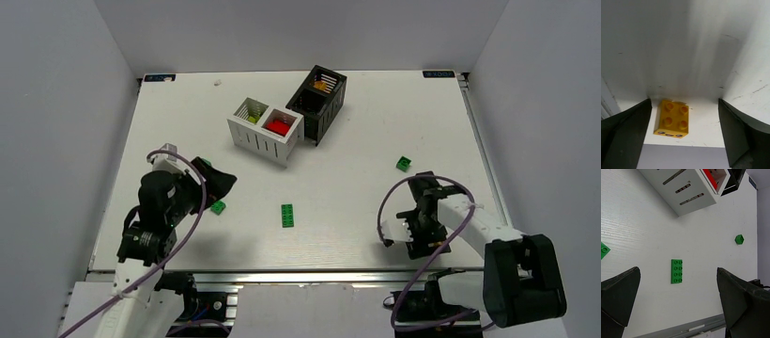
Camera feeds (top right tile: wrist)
left or right to line up w/ the orange-yellow lego at column 672, row 119? Answer in a sentence. The lateral correction needed for the orange-yellow lego at column 672, row 119 is to the left.
Estimate how far from the lens the orange-yellow lego at column 672, row 119 is. Answer in a sentence. The depth of the orange-yellow lego at column 672, row 119 is 13.4 centimetres.
